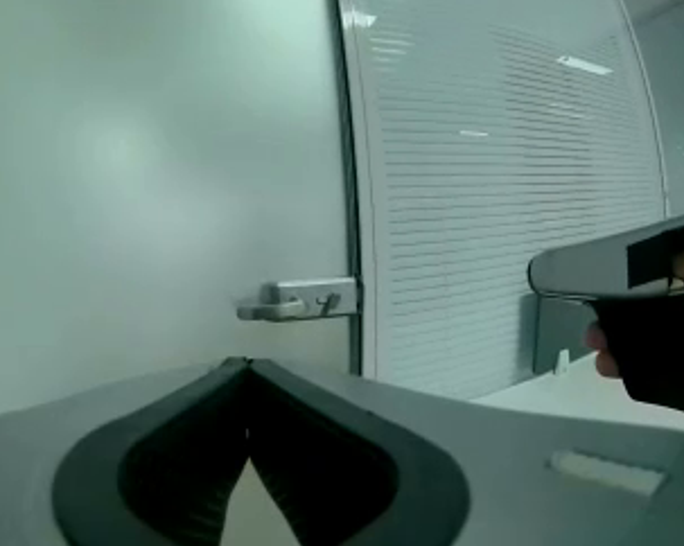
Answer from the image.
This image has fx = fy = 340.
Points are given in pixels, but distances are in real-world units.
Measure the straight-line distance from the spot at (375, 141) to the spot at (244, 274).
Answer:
About 35.3 cm apart.
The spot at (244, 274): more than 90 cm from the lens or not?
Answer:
no
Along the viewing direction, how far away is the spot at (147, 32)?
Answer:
Around 45.2 cm.
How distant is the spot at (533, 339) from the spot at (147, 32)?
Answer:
~111.6 cm
